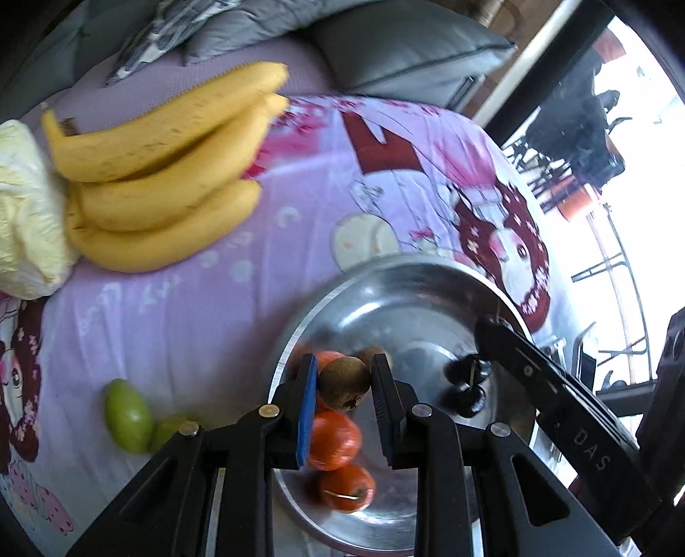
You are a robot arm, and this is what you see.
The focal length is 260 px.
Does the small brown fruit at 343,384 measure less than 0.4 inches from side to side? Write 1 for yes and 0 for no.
0
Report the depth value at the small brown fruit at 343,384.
4.4 inches
